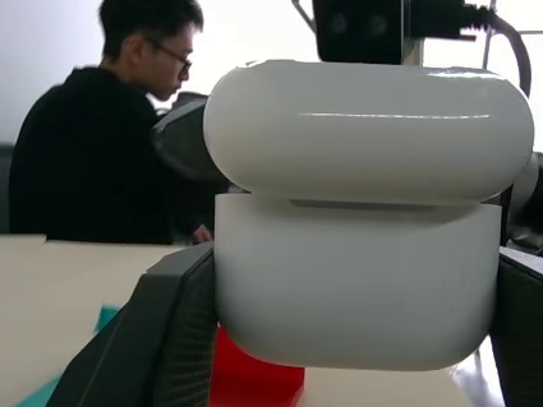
Comparing point (428, 309) and point (159, 369), the more distant object is point (428, 309).
From the viewpoint of this photo, point (470, 214) is 0.083m away.
The camera sees point (187, 274) at a depth of 0.082m.
